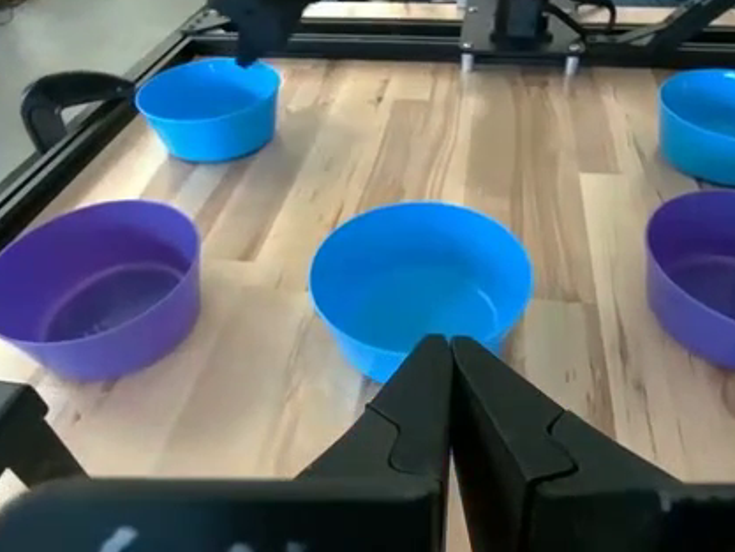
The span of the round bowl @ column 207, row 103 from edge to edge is 0.110 metres.
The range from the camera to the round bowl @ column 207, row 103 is 0.523 metres.
